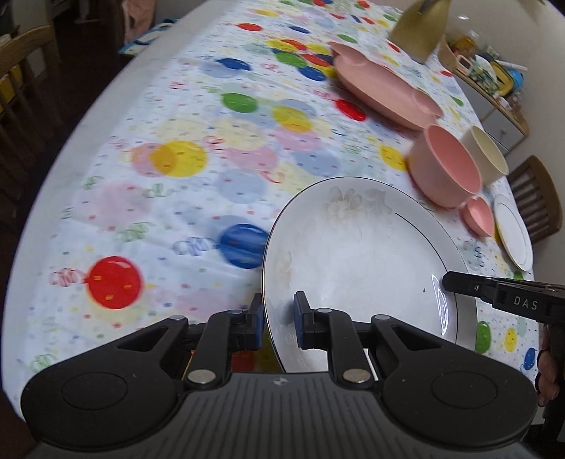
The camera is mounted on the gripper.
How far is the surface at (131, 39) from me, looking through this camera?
664 mm.
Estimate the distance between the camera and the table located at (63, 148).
198 mm.
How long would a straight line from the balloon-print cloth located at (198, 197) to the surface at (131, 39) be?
962 mm.
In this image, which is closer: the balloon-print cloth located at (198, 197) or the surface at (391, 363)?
The surface at (391, 363).
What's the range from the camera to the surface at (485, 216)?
324 mm.
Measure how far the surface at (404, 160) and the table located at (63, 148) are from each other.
414 mm.
